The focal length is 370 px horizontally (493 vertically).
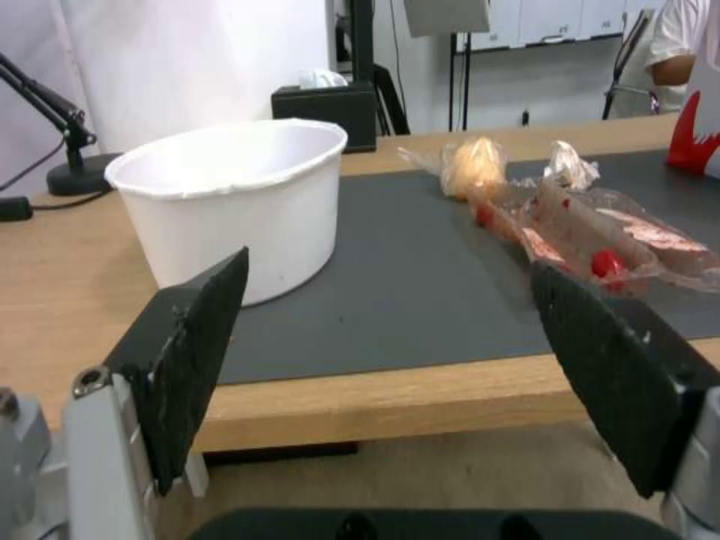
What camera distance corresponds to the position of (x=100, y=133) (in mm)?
829

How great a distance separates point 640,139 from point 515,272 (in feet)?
1.76

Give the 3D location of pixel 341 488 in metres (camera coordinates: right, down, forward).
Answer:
(-0.045, 0.489, 1.088)

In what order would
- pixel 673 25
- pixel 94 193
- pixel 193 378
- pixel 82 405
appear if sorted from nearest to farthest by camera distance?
pixel 82 405 → pixel 193 378 → pixel 94 193 → pixel 673 25

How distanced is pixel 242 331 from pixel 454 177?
0.32 metres

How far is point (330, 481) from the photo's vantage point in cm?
111.0

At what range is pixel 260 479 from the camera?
3.750 ft

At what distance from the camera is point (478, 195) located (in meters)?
0.47

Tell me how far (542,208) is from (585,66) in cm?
312.6

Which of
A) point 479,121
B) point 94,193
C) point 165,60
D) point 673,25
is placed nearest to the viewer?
point 94,193

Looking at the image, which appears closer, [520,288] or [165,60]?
[520,288]

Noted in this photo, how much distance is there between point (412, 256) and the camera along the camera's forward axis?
1.265ft

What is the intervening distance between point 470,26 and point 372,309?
1745 millimetres

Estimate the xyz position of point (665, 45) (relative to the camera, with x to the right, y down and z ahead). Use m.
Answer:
(1.452, -0.795, 1.686)

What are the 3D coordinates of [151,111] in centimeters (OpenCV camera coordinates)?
(-46.3, -27.1, 81.9)

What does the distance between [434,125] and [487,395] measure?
2957 millimetres

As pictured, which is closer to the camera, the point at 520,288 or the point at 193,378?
the point at 193,378

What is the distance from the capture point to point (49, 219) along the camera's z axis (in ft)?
1.81

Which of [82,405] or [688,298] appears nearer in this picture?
[82,405]

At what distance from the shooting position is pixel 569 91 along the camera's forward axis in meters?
2.91

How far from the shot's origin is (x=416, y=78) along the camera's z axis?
9.373ft

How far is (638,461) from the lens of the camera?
0.269ft

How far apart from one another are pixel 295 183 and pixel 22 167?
887 millimetres
